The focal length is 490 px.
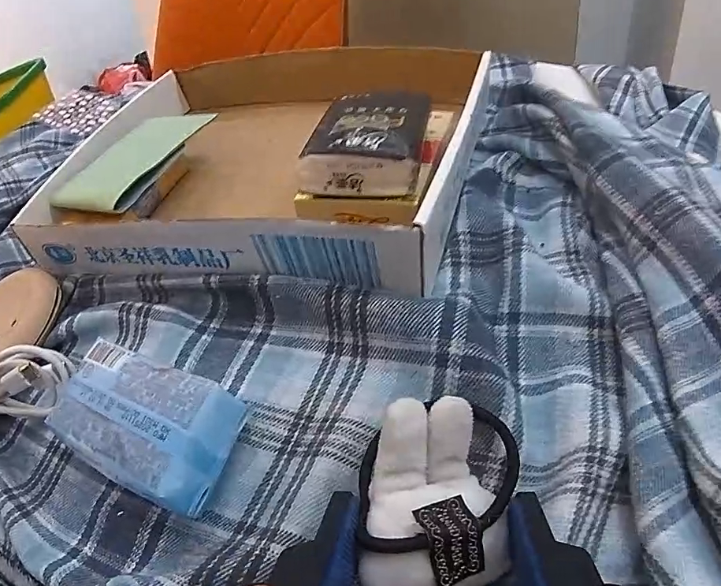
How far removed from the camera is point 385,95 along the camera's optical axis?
0.222 metres

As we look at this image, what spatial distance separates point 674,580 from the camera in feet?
0.291

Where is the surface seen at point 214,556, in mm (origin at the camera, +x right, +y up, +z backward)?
(-47, -76, -126)

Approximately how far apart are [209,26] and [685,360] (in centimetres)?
74.8

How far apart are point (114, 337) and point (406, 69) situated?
233 millimetres

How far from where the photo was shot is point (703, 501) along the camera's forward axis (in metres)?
0.103

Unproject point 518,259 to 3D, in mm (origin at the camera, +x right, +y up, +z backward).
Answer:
(62, 14, -184)

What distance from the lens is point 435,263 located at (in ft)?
0.594

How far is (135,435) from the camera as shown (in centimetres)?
13.8

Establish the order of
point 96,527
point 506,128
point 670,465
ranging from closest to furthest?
1. point 670,465
2. point 96,527
3. point 506,128

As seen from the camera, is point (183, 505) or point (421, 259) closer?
point (183, 505)

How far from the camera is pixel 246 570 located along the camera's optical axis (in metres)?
0.120

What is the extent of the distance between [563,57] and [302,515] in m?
1.064

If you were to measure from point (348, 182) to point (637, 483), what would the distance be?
6.03 inches

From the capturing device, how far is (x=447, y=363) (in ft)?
0.509

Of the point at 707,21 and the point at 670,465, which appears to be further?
the point at 707,21

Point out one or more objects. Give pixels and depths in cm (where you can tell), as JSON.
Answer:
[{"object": "cardboard box", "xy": [230, 255], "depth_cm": 19.3}, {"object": "plaid shirt", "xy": [655, 290], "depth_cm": 15.6}, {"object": "blue tissue pack", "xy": [147, 428], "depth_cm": 13.8}, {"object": "plush bunny hair tie", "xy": [427, 527]}]

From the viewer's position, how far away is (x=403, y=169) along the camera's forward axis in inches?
7.32
